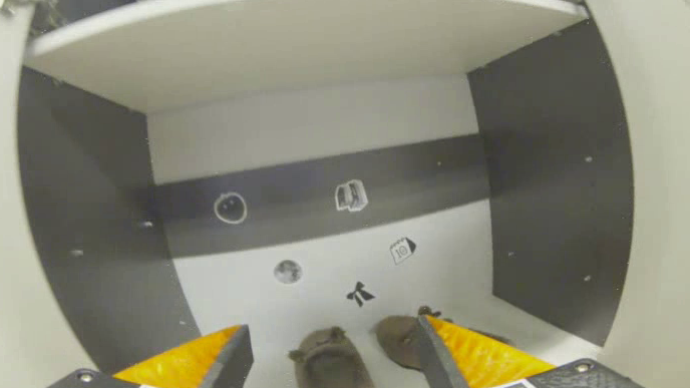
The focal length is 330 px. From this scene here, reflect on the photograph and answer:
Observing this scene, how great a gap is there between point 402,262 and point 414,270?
0.027 meters

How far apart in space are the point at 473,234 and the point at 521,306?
0.178 meters

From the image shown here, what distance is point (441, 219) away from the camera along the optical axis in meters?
0.474

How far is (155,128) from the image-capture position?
35.6 cm

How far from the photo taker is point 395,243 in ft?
1.496

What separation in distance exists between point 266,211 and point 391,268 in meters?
0.204

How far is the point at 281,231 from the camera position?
41.2 centimetres

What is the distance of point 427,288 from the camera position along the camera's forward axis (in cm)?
47.9

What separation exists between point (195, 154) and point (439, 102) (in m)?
0.360

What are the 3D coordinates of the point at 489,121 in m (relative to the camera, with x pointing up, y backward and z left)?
(0.121, -0.447, -0.226)

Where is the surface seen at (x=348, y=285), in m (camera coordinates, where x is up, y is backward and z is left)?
(-0.149, -0.443, -0.006)

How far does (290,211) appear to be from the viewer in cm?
41.2

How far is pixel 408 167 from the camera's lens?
449 millimetres

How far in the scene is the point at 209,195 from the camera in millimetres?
384

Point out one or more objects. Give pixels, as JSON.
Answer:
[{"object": "open shoe cabinet", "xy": [324, 42]}]

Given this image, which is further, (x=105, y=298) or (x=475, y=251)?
(x=475, y=251)
